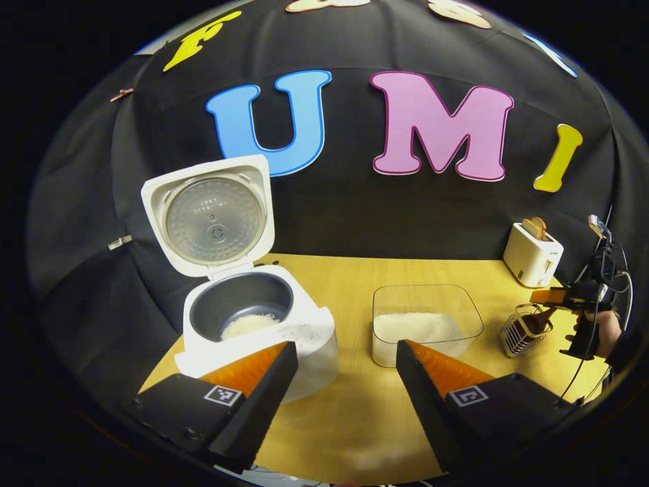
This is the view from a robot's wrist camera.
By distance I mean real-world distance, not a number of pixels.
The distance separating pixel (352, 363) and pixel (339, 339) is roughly 76 mm.
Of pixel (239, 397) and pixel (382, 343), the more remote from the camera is pixel (382, 343).
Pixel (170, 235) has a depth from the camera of 332 mm.
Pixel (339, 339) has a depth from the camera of 422 mm.
